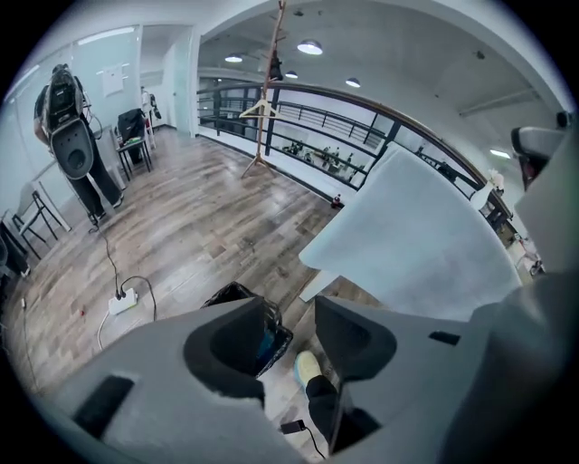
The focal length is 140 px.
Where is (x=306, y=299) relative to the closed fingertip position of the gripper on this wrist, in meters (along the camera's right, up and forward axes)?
(0.084, -0.311, 0.565)

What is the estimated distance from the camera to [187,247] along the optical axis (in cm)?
75.8

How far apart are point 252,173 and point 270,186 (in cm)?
31.4

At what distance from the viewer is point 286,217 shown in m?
1.110

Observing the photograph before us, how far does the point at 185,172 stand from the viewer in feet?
4.233

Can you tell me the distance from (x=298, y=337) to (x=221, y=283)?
49.1 centimetres

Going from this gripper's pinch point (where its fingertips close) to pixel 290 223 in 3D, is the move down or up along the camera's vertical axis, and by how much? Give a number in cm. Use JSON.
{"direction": "up", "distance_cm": 11.1}

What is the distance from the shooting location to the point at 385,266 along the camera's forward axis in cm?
25.7

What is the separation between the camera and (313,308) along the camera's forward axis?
681 millimetres

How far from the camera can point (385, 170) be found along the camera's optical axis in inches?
6.63

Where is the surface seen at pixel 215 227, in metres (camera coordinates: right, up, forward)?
(-0.521, 0.026, 0.907)

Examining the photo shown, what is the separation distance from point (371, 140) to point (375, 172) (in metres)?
7.477

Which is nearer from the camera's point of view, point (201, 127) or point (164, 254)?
point (164, 254)

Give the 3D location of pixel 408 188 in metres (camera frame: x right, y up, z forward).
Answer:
(0.177, 0.063, 0.159)

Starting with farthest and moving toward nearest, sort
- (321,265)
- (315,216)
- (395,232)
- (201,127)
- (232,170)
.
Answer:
(201,127) → (232,170) → (315,216) → (321,265) → (395,232)

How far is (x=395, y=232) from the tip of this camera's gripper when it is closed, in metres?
0.210

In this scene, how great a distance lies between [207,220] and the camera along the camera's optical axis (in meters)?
0.928

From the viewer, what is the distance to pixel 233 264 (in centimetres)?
76.6

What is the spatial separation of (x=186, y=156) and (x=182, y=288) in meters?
1.918

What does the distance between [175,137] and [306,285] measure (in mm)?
3785

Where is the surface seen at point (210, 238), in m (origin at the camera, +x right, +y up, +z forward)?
(-0.523, -0.054, 0.838)

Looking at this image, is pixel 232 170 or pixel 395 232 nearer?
pixel 395 232

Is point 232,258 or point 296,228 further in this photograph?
point 296,228

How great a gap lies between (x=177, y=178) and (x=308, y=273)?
5.266 feet

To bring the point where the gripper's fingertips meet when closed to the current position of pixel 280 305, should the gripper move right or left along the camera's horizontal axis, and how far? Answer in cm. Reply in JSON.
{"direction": "left", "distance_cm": 5.5}

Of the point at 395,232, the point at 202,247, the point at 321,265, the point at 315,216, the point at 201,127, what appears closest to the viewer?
the point at 395,232

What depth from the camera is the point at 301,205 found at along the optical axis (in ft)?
4.114
